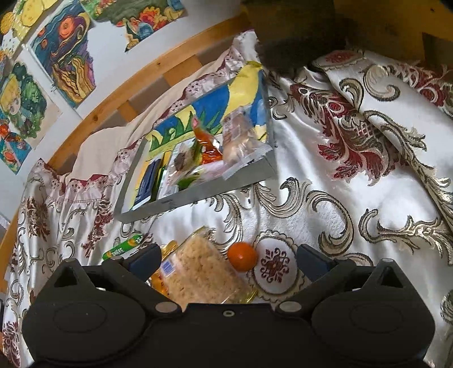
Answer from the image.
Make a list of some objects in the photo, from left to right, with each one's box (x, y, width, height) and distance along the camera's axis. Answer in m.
green candy tube: [102, 234, 41, 26], 0.333 m
gray box: [114, 83, 162, 140], 0.237 m
clear plastic snack bag: [178, 161, 47, 29], 0.259 m
red snack packet: [191, 116, 31, 48], 0.282 m
clear plastic snack bag: [222, 105, 50, 75], 0.226 m

